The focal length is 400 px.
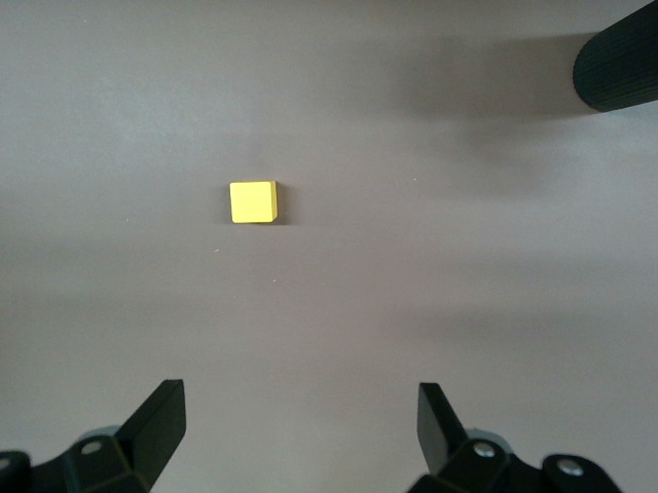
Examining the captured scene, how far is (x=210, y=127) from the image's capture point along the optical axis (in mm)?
516

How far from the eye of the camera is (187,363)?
22.88 inches

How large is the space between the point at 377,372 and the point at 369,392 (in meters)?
0.035

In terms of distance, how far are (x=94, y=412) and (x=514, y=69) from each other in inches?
30.12

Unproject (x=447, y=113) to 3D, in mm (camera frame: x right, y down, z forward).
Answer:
(146, -170, 500)

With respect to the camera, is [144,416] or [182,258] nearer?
[144,416]

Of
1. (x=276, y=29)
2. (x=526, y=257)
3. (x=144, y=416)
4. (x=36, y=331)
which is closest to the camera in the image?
(x=144, y=416)

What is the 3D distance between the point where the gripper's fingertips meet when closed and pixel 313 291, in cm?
38.8

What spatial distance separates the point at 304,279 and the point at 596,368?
429 millimetres

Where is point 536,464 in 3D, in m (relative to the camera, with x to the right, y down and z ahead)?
(0.305, 0.323, 0.587)

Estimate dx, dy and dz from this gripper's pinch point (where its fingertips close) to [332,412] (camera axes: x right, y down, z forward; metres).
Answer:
(0.012, 0.183, 0.422)

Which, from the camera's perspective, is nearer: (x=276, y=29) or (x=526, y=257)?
(x=276, y=29)

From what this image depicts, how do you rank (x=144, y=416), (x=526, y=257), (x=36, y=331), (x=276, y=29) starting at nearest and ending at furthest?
(x=144, y=416), (x=276, y=29), (x=526, y=257), (x=36, y=331)

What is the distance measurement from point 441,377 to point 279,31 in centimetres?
51.2

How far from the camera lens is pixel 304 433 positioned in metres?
0.595

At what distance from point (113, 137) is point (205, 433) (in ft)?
1.473

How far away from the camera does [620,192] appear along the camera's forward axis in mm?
509

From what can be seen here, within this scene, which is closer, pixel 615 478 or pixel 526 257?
pixel 526 257

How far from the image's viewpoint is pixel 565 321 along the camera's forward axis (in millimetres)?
544

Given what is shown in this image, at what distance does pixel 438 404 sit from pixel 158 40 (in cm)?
54.8

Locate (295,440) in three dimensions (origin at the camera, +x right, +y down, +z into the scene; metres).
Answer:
(-0.054, 0.290, 0.597)

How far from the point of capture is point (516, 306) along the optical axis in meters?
0.543

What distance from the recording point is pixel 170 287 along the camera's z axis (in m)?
0.560

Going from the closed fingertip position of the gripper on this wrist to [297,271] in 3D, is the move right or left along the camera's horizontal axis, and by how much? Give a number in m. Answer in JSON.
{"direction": "left", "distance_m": 0.036}

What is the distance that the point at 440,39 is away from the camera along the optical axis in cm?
48.4

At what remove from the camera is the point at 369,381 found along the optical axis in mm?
574

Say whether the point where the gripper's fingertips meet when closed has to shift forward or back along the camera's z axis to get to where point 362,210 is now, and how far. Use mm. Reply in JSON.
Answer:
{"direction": "forward", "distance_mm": 364}
